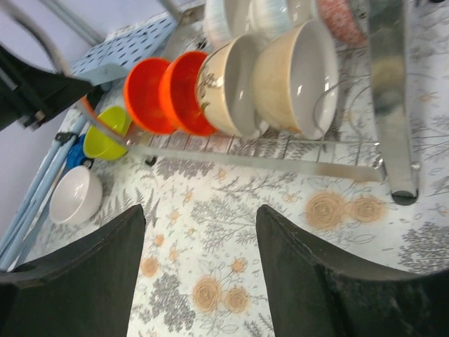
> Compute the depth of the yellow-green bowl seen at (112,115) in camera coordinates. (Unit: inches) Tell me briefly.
About 24.0 in from the camera.
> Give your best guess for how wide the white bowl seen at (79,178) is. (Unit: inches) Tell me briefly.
Approximately 4.6 in.
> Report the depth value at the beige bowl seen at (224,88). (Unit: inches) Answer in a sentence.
It's 11.9 in away.
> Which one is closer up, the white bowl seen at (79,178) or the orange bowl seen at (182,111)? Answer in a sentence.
The orange bowl is closest.
